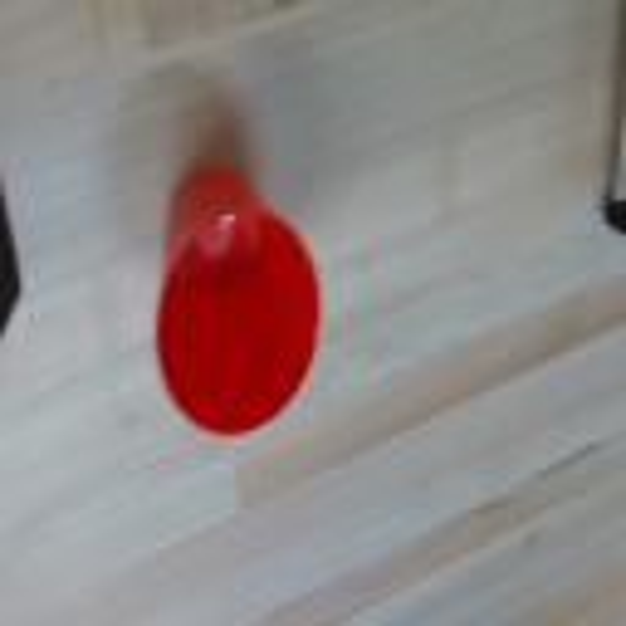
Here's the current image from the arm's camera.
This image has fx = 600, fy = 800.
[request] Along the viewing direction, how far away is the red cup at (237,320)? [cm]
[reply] It's about 32.0cm away.
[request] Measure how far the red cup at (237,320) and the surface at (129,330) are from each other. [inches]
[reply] ~2.3in
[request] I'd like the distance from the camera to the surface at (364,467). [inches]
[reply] Around 16.2in.
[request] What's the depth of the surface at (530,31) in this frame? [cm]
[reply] 35.5cm, roughly.
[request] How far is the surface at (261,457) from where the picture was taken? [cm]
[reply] It's roughly 38.1cm from the lens.
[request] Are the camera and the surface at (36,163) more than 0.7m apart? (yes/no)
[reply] no
